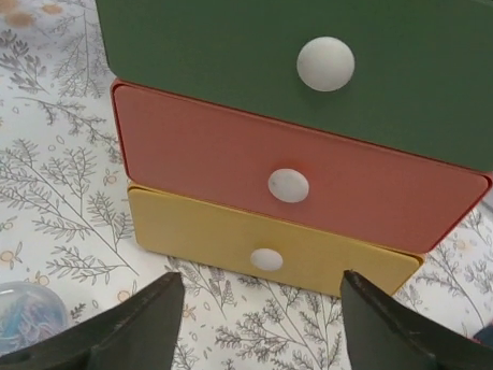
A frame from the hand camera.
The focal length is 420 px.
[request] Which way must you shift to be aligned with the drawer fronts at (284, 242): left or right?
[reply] Pretty sure it's right.
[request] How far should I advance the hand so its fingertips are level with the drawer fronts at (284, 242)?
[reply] 8.3 cm.
